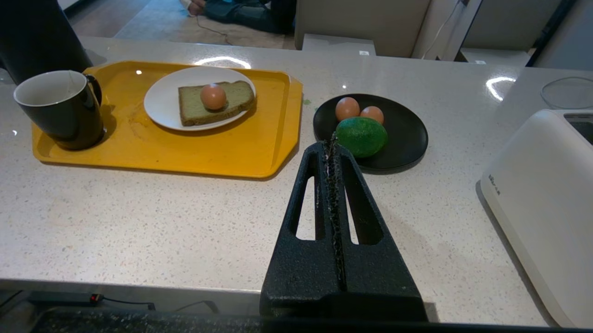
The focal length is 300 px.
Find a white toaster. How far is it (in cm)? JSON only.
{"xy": [546, 199], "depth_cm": 33.6}
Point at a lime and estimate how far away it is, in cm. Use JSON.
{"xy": [362, 136], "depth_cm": 45.4}
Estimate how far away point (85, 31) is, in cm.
248.0
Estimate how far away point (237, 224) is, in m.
0.406
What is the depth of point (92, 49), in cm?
69.6
